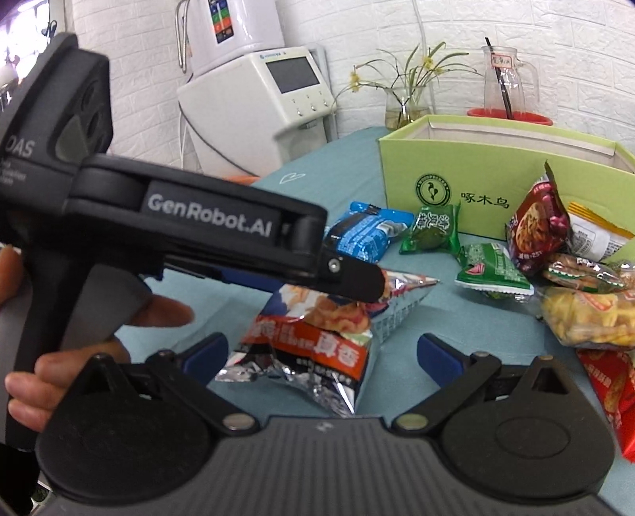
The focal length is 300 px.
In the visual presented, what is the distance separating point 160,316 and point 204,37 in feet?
2.90

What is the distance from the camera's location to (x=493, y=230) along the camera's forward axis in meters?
0.24

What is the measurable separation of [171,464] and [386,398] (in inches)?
5.44

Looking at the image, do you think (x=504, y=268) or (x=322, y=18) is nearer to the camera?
(x=504, y=268)

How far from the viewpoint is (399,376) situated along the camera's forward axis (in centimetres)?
16.5

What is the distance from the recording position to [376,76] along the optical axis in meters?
0.67

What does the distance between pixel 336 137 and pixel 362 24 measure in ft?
1.20

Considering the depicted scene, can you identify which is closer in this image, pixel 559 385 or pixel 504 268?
pixel 559 385

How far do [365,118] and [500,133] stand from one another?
1.733 feet

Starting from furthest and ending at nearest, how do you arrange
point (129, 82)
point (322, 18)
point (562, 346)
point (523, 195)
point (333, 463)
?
point (129, 82), point (322, 18), point (523, 195), point (562, 346), point (333, 463)

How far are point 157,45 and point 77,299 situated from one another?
3.722 ft

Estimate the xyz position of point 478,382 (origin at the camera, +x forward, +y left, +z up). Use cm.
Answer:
(7.1, -4.2, -3.3)

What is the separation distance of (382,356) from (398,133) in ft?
0.75

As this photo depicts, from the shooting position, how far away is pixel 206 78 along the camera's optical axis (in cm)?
67.6

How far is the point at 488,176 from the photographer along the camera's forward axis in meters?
0.22

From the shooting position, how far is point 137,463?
0.04 meters

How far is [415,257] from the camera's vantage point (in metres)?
0.25

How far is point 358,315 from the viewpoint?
14.3cm

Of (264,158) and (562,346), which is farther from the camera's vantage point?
(264,158)

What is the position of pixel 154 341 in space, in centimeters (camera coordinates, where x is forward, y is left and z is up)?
(23.1, 15.7, -7.0)

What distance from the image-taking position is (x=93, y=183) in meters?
0.06

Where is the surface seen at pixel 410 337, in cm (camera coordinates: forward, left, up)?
(18.7, -5.6, -4.8)

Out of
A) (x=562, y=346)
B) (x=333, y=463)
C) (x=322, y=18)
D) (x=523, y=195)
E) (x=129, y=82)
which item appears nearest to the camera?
(x=333, y=463)
